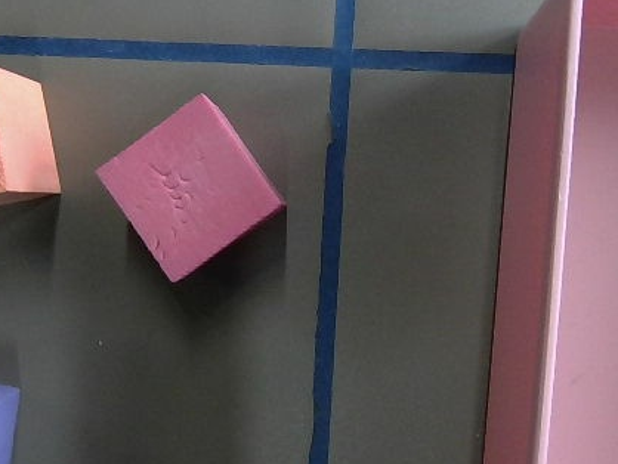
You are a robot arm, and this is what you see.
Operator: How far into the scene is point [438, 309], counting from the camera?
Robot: 35.9 cm.
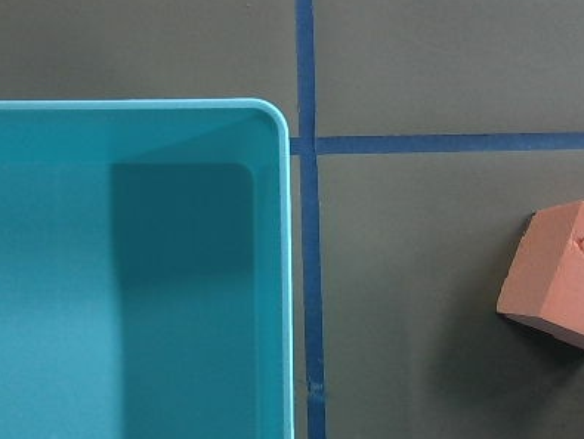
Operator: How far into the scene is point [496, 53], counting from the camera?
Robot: 40.2 cm.
